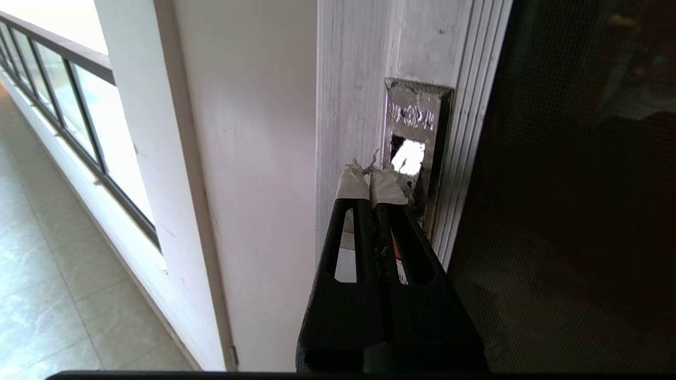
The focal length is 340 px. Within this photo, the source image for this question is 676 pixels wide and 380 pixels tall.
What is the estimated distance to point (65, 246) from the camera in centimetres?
216.8

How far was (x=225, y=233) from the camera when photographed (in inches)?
31.35

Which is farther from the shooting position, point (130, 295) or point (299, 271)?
point (130, 295)

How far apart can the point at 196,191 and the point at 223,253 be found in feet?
0.570

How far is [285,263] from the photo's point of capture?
65.0cm

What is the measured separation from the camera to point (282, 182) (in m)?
0.557

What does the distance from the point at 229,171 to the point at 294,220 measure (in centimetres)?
19.0

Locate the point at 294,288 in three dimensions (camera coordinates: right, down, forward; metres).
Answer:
(-0.090, 0.193, 0.667)

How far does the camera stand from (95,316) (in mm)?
1779

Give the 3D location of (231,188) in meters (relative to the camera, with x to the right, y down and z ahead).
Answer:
(-0.219, -0.005, 0.685)

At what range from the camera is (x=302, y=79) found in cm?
43.5

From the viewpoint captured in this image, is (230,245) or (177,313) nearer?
(230,245)

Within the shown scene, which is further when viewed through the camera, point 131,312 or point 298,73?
point 131,312

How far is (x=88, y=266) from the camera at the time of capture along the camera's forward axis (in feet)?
6.710

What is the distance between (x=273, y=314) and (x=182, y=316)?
2.608ft

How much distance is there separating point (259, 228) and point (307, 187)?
0.204m

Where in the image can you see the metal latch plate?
(414, 126)

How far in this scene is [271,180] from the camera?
0.578 metres
